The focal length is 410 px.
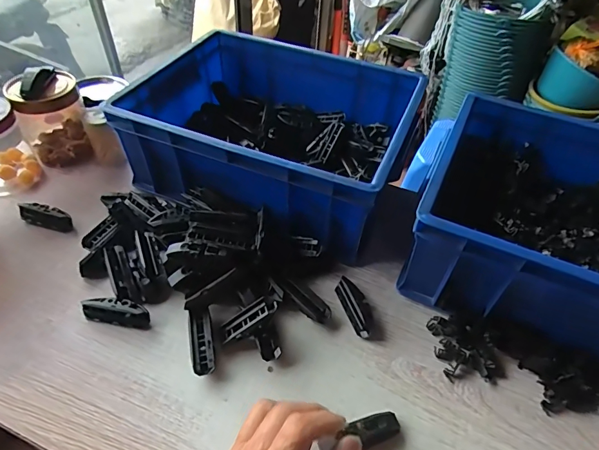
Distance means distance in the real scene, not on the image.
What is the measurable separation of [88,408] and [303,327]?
21.0 centimetres

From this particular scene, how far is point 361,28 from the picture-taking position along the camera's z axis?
171.2 cm

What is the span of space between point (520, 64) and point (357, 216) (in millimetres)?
1190

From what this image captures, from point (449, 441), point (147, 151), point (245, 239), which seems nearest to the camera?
point (449, 441)

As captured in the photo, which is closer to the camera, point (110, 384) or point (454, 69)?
point (110, 384)

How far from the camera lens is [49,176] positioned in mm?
578

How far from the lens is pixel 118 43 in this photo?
7.928ft

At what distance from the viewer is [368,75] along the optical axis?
0.584 m

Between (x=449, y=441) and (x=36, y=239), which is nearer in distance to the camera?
(x=449, y=441)

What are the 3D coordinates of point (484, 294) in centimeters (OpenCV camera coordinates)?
(18.7, 7.0, 41.2)

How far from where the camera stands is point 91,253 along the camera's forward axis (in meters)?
0.457

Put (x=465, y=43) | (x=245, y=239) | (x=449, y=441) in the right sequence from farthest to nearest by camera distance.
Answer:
(x=465, y=43)
(x=245, y=239)
(x=449, y=441)

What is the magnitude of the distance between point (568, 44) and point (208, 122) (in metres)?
1.171

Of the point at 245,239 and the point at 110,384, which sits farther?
the point at 245,239

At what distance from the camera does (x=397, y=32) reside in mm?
1613

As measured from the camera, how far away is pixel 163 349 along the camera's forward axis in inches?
15.98

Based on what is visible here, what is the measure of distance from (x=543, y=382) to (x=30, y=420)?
1.538 feet

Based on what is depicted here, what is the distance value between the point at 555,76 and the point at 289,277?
1.259m

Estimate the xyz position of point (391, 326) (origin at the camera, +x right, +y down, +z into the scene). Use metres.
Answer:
(0.099, 0.108, 0.435)

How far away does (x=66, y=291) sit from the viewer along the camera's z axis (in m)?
0.449

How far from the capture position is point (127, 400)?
371mm

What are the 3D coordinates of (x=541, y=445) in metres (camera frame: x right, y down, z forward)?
(0.214, 0.195, 0.362)

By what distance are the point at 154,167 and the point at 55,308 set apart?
0.195 meters
